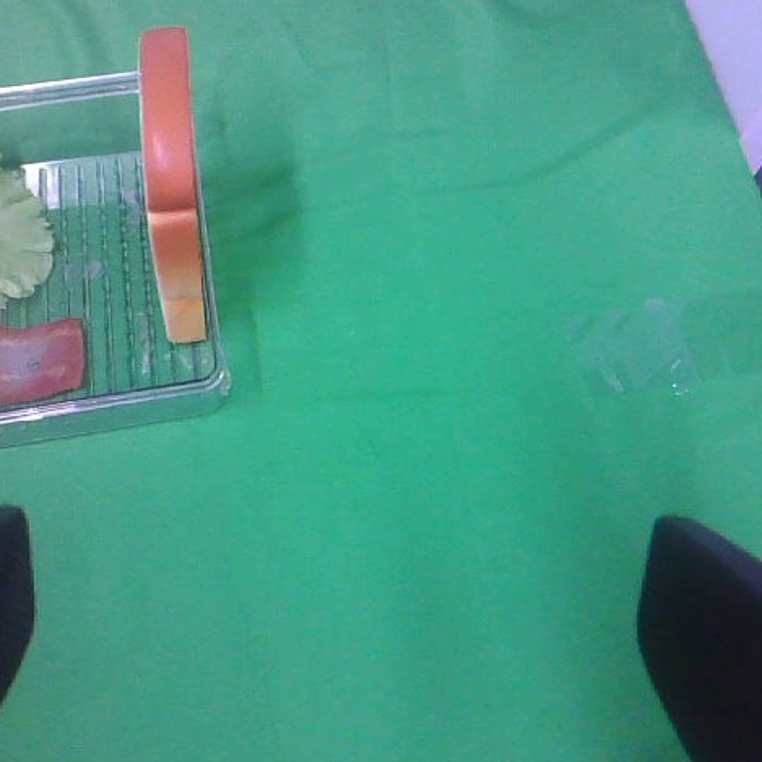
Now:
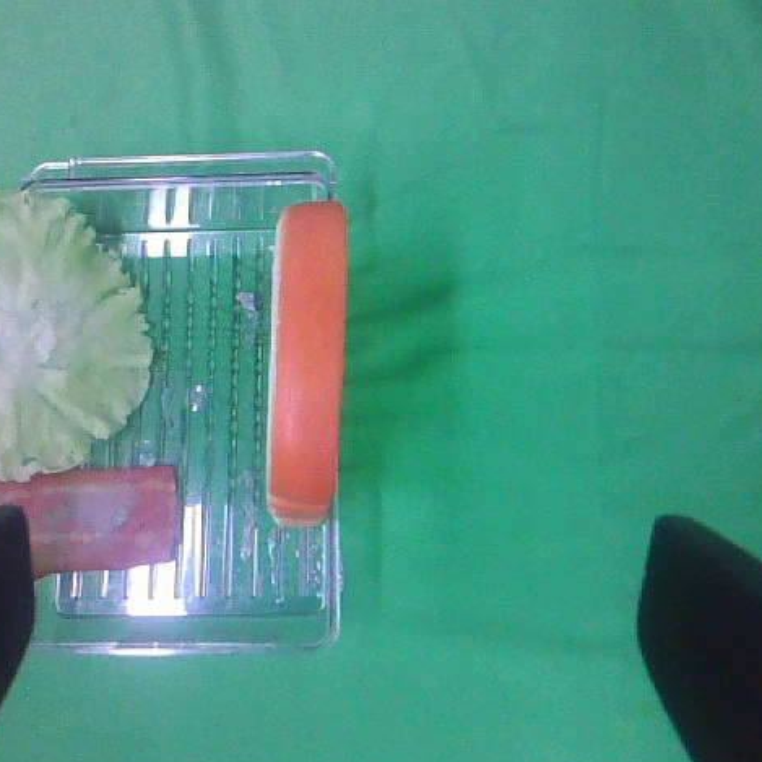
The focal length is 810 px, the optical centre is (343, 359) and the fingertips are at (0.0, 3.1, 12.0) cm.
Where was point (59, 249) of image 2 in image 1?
out of view
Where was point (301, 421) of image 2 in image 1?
[167, 146]
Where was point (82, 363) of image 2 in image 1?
out of view
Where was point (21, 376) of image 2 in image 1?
out of view
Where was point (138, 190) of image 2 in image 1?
[34, 112]
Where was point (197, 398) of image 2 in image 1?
[94, 271]
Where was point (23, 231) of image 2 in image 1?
out of view
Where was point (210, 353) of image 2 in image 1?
[102, 239]
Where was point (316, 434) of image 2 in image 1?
[176, 153]
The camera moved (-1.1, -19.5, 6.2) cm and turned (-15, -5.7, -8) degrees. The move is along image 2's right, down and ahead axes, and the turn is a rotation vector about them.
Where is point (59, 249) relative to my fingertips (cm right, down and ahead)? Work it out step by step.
In image 1: out of view, so can't triangulate
Depth by eye: about 34.6 cm
Right of the camera: about -12.0 cm
Down from the camera: about -4.6 cm
Offset = (right, down, depth) - fingertips = (-12.0, -4.6, 34.6) - (0.0, 3.1, 12.0) = (-12.0, -7.7, 22.6) cm
Between the fingers? no
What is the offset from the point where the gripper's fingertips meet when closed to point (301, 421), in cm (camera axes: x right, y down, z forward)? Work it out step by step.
In image 1: (167, 146)
Lens distortion: small
With the camera's turn undone = (167, 146) rotated by (15, 5.7, 8) degrees = (285, -118)
Shift in y = -118 - 421 = -539 px
Pixels from centre = -118 - 359 = -477 px
Depth = (focal length * move down - pixels from centre * move ahead) / shift = (810 * (-19.5) - (-477) * 6.2) / (-539) = (-15795 - (-2957.4)) / (-539) = -12837.6 / (-539) = 23.8 cm
Right of the camera = (x - centre x) * depth / focal length = (301 - 343) * 23.8 / 810 = -1.2 cm
Down from the camera = (y - centre y) * depth / focal length = (421 - 359) * 23.8 / 810 = 1.8 cm
Offset = (right, down, depth) - fingertips = (-1.2, 1.8, 23.8) - (0.0, 3.1, 12.0) = (-1.2, -1.3, 11.8) cm
Between the fingers? no
